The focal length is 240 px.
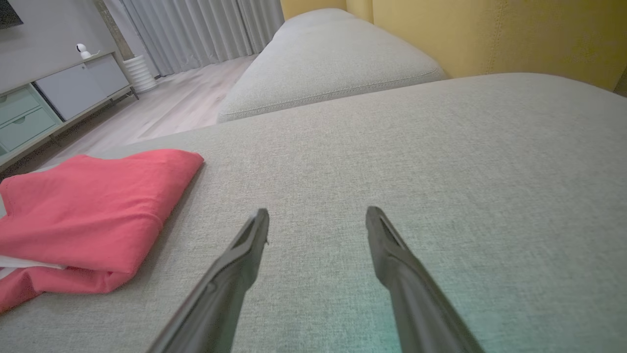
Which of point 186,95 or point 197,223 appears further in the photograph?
point 186,95

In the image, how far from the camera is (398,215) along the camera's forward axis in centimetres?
16.2

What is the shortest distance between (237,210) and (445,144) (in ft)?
0.614

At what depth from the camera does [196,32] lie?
3060 mm

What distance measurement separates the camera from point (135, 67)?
8.486ft

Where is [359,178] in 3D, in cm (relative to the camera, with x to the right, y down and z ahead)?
(3.7, -1.5, 19.7)

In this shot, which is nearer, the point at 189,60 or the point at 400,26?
the point at 400,26

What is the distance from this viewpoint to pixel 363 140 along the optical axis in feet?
0.787

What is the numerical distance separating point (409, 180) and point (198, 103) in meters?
2.129

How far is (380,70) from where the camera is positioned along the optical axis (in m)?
0.519

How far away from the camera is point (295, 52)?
2.406ft

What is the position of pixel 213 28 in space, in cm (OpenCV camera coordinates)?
(-129.3, -215.9, 304.2)

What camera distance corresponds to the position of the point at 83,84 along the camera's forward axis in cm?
193.7

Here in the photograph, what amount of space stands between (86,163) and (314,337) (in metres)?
0.263

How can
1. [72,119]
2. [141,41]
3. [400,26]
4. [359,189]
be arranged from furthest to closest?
1. [141,41]
2. [72,119]
3. [400,26]
4. [359,189]

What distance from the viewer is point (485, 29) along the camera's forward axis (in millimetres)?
422

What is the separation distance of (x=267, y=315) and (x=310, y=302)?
25mm

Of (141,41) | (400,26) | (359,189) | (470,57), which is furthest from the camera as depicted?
(141,41)

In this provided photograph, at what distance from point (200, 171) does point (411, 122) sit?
0.744ft

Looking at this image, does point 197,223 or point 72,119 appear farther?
point 72,119

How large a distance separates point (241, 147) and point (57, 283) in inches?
7.45

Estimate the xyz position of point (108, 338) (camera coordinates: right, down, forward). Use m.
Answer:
(-0.125, 0.086, 0.140)

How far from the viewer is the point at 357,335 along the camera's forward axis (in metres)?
0.118
